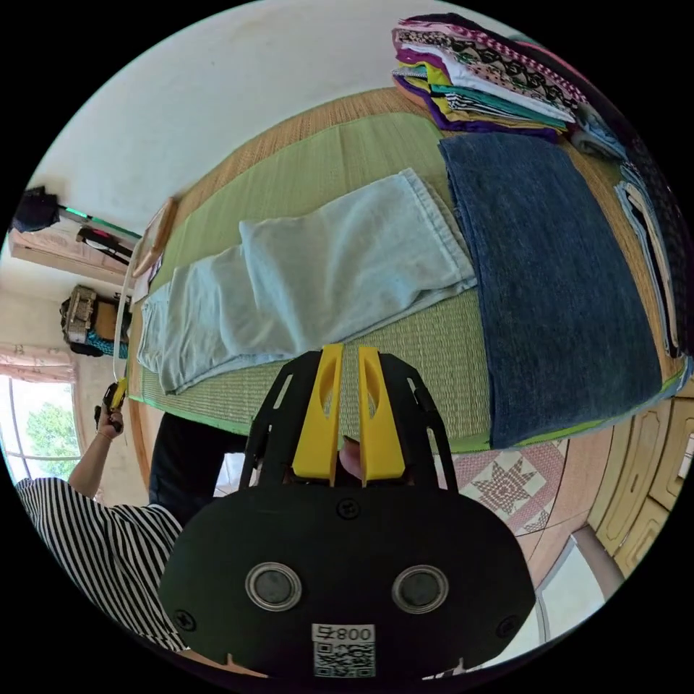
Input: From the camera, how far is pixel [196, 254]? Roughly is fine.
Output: ~434 millimeters
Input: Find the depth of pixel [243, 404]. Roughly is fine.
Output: ~303 millimeters
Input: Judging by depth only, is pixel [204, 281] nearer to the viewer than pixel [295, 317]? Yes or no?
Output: No
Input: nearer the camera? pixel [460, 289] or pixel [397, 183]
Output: Pixel [460, 289]
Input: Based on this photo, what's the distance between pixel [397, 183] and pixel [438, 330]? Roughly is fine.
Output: ~232 millimeters
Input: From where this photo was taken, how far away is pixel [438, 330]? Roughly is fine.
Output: ~213 millimeters
